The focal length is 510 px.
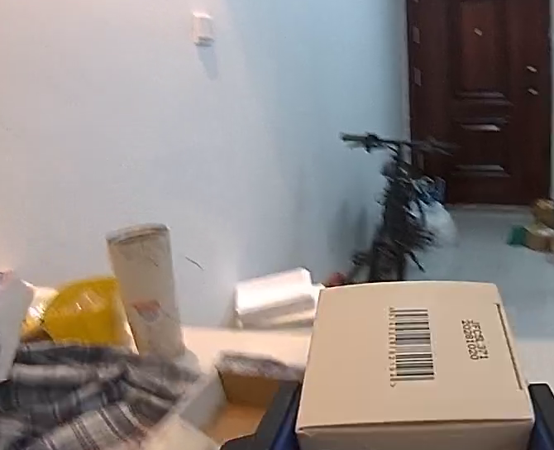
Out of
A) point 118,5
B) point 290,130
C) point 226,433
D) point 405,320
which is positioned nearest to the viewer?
point 405,320

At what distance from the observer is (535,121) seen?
3.635 meters

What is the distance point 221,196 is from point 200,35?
0.505 meters

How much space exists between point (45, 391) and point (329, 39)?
7.438 feet

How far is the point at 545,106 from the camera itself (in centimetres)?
356.7

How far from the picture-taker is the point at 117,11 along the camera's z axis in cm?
112.6

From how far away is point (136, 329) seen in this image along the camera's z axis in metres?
0.629

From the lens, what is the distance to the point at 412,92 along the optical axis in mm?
4007

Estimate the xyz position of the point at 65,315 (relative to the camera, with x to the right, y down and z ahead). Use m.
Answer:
(-0.280, 0.109, 0.615)

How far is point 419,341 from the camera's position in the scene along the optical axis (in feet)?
0.371

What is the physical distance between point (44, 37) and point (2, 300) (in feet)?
3.054

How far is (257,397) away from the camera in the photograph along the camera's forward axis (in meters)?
0.499

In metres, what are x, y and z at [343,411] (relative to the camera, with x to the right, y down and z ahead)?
(0.013, 0.039, 0.100)

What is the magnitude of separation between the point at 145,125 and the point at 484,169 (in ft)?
10.912

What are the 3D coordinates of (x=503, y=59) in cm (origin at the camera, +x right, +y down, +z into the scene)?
(173.2, -136.6, 362.4)

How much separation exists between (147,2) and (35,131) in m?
0.486

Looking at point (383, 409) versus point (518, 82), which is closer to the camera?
point (383, 409)

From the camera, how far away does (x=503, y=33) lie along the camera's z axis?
140.52 inches

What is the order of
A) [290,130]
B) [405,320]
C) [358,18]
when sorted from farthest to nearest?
[358,18]
[290,130]
[405,320]

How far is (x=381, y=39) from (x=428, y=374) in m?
3.522

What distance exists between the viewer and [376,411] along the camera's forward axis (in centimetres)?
9.8

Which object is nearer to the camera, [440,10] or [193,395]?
[193,395]
